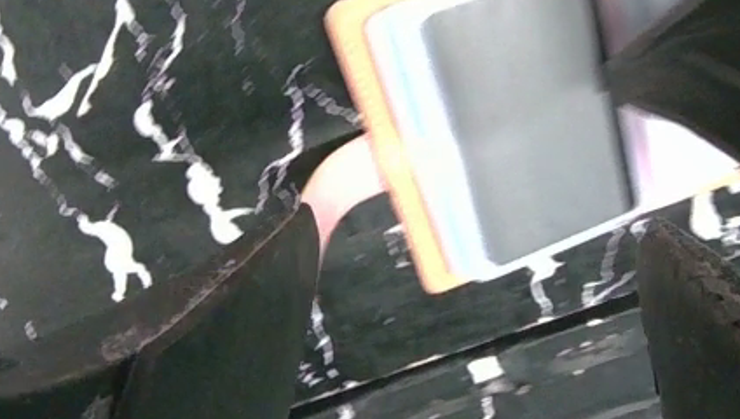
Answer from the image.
**Question:** What depth does the camera see point <596, 238> at, in centimeters? Format: JSON
**Answer:** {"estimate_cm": 26.5}

**Question:** What's the distance from my viewpoint to point <510, 81>, in centimeters? Format: JSON
**Answer:** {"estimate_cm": 22.7}

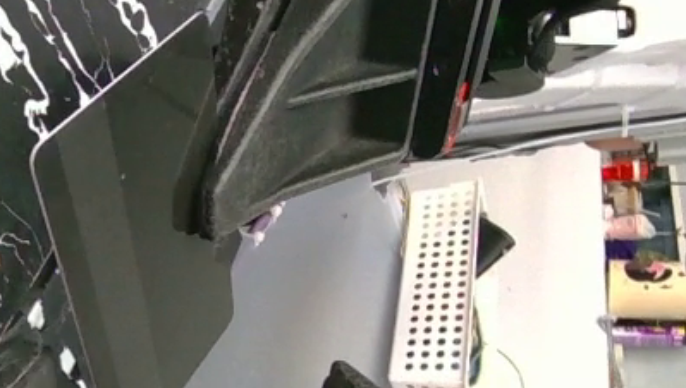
**Question:** What depth does the camera see point <375, 72> at, in centimeters? Format: JSON
**Answer:** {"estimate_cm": 20.2}

**Question:** What's the distance from my viewpoint to point <153, 275>, in centimeters? Format: JSON
**Answer:** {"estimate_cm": 14.7}

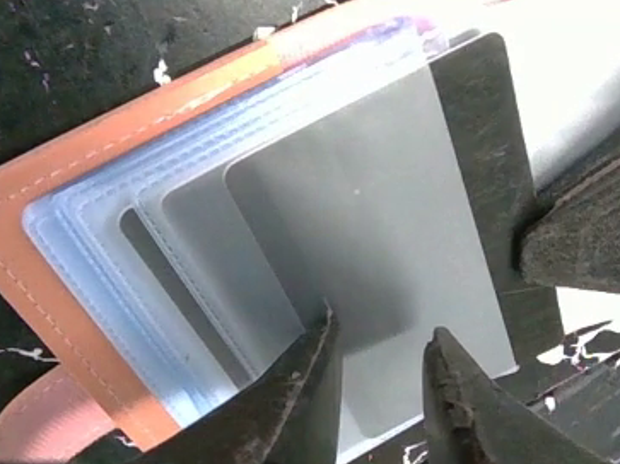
**Question:** What depth does the camera see point <458, 333> at, in centimeters? Format: JSON
**Answer:** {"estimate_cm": 16.4}

**Question:** What's the distance from my viewpoint to point <571, 256>, in centimeters? Format: JSON
**Answer:** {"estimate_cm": 14.4}

